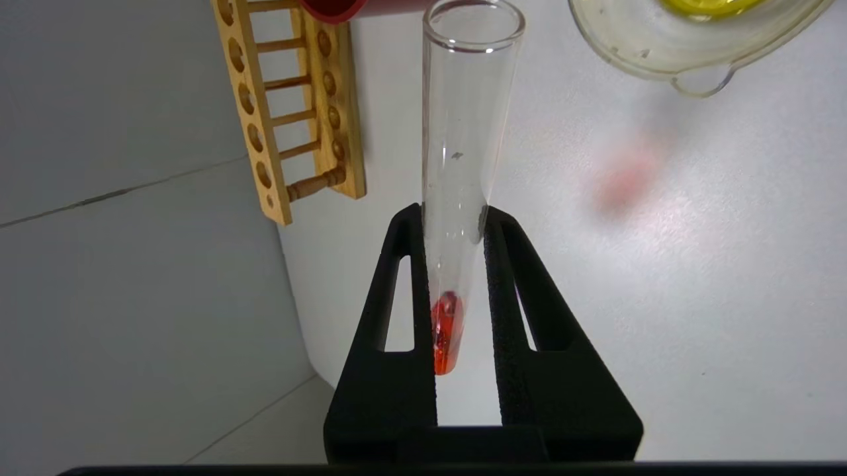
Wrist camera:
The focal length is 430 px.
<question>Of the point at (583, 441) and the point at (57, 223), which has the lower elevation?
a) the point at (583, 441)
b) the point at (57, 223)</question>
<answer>a) the point at (583, 441)</answer>
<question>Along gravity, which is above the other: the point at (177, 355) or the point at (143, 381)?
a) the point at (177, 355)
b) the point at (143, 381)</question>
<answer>b) the point at (143, 381)</answer>
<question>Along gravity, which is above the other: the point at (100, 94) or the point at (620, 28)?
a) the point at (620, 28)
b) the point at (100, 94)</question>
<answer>b) the point at (100, 94)</answer>
